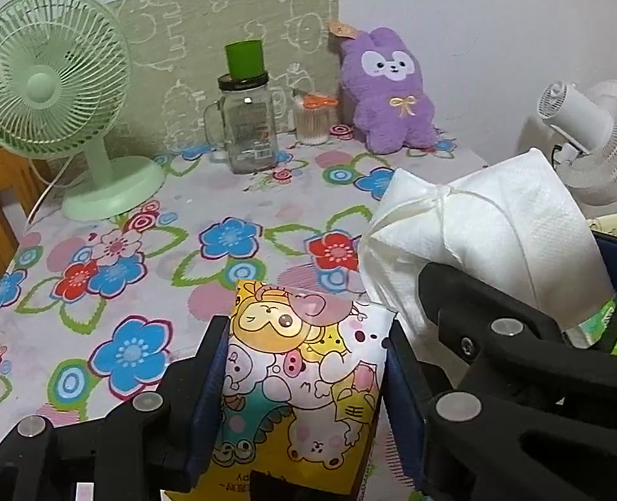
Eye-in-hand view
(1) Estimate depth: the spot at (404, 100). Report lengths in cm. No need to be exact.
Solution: 57 cm
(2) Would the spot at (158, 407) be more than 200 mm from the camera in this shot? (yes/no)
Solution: no
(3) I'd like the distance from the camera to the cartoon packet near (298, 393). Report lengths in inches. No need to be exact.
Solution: 4 in
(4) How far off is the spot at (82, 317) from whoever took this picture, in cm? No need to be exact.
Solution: 36 cm
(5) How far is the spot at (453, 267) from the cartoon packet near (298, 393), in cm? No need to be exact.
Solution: 5 cm
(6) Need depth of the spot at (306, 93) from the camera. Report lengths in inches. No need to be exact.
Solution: 24 in
